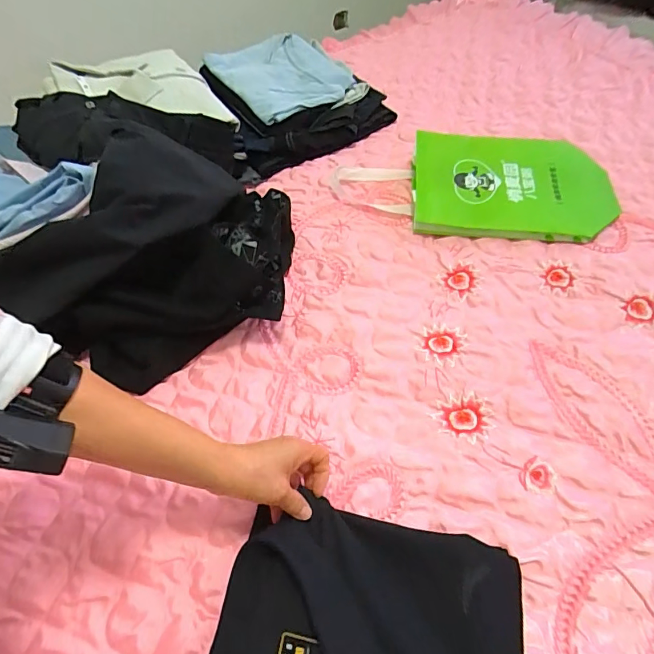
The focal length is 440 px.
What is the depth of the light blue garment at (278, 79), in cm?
90.4
